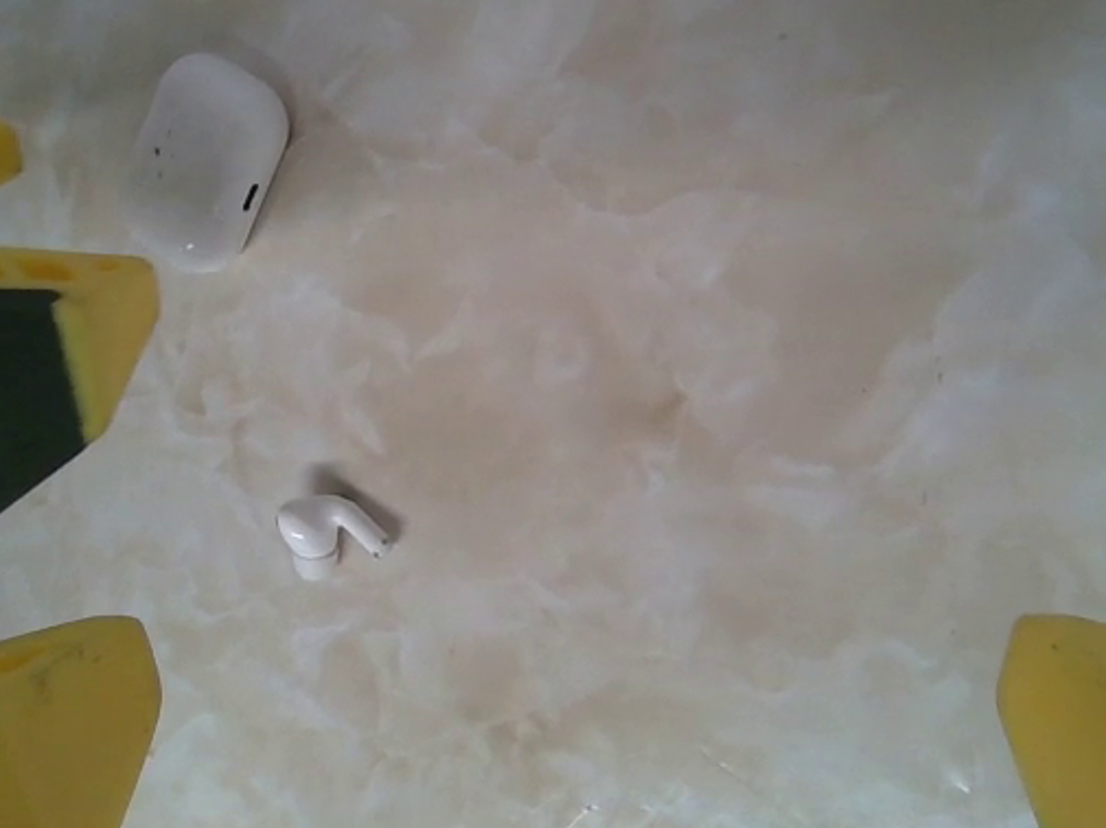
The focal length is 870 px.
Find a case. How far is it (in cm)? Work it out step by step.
Pixel: (209, 156)
Edge pixels: (167, 252), (240, 69)
Span in the image = sqrt((240 - 167)**2 + (252 - 69)**2) = 197 px
True span ~ 5.7 cm
Distance from the camera = focal length * true span / span in the image = 870 * 5.7 / 197 = 25.2 cm
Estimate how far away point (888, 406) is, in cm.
17.4
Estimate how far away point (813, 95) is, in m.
0.183
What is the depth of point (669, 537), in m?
0.195
